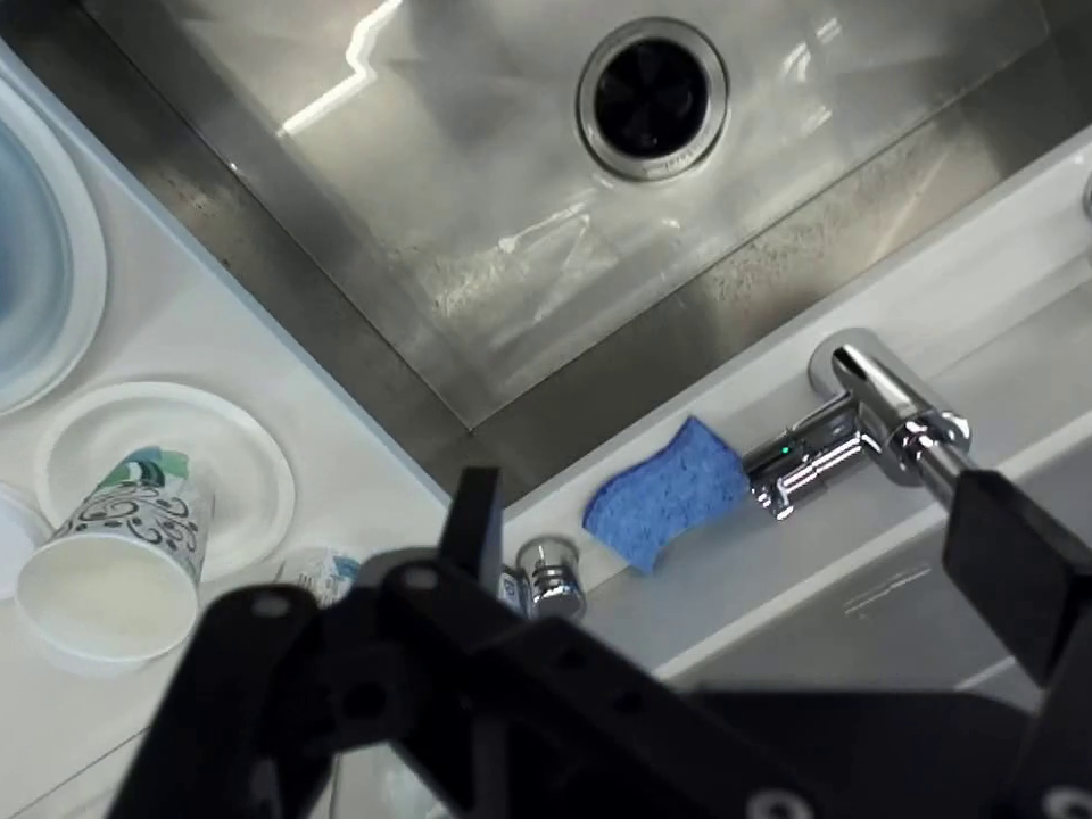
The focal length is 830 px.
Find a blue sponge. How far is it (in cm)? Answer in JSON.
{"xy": [683, 487], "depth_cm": 57.5}
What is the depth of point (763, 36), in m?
0.62
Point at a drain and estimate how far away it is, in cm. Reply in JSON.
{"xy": [653, 81], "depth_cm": 62.5}
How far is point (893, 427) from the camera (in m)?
0.47
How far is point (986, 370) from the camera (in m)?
0.55
